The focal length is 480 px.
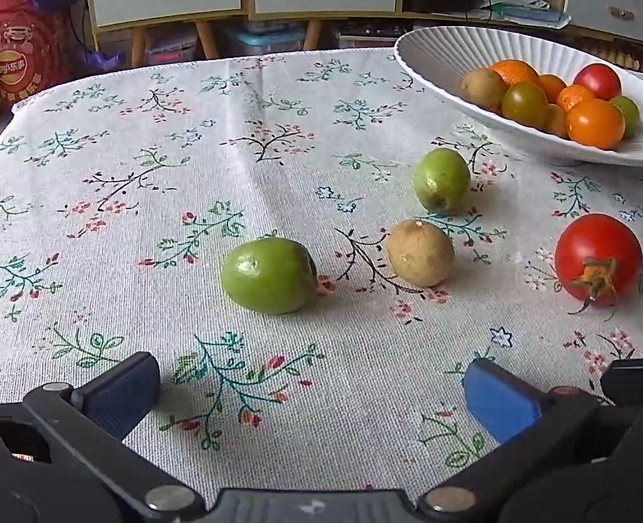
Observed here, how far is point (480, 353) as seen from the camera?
0.160m

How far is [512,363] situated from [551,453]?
92mm

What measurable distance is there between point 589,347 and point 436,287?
66 mm

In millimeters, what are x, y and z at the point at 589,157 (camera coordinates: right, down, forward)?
(130, -49, 200)

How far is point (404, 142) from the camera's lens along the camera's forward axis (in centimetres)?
26.9

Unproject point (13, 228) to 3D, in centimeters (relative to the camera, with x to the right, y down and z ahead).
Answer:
(-15.5, -1.6, 20.4)

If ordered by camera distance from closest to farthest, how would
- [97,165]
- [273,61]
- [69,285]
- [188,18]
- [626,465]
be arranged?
[626,465] < [69,285] < [97,165] < [273,61] < [188,18]

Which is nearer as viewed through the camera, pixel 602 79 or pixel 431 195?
pixel 431 195

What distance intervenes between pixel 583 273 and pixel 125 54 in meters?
1.200

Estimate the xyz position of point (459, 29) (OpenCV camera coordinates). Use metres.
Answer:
(0.109, -0.179, 0.329)

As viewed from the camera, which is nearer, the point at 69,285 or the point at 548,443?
the point at 548,443

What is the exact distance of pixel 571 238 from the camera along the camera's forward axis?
0.169m

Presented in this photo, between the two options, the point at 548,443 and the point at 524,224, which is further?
the point at 524,224

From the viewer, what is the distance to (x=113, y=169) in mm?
244

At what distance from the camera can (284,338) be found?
162 millimetres

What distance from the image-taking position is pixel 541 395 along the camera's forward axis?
3.88 inches

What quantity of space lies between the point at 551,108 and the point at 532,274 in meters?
0.120

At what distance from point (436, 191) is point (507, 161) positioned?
79 millimetres

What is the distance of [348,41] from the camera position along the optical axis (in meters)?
1.142

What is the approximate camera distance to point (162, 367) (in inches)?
5.93

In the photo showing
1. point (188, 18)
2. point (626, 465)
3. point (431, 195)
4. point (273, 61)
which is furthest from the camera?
point (188, 18)

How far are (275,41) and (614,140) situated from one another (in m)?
1.057

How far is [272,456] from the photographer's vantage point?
5.12 inches
